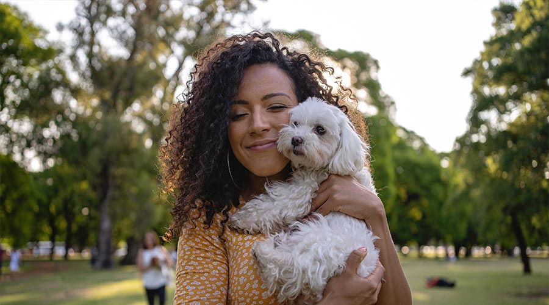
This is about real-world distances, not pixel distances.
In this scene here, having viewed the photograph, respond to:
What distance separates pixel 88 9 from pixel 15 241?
15.5 meters

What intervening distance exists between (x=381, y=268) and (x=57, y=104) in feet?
90.5

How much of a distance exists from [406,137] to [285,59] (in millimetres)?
56041

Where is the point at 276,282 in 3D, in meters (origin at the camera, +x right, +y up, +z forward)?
(0.01, -0.58, 2.32)

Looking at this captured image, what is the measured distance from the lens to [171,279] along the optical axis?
38.0 ft

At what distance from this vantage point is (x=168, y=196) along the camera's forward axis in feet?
11.1

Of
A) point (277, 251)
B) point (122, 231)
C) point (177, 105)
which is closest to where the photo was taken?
point (277, 251)

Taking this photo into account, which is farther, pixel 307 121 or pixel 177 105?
pixel 177 105

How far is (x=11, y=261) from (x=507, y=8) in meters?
30.5

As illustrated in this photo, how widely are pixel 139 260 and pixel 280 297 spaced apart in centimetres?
971

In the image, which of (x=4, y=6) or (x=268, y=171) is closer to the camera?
(x=268, y=171)

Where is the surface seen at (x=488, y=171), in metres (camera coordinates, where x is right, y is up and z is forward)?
(8.61, -0.77, 21.06)

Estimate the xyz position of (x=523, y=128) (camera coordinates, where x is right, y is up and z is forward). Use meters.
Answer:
(9.13, 0.88, 19.20)

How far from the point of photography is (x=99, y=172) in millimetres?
28516

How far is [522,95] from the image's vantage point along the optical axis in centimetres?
1931

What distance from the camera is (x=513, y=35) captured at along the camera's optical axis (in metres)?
18.0

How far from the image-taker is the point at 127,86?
91.4 feet

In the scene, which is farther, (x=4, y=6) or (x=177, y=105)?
(x=4, y=6)

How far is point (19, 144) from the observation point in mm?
27406

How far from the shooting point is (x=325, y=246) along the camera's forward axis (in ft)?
7.94

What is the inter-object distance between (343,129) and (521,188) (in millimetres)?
17982

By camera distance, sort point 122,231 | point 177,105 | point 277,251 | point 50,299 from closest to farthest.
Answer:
point 277,251 → point 177,105 → point 50,299 → point 122,231

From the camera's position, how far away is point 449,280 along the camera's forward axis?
2295 centimetres
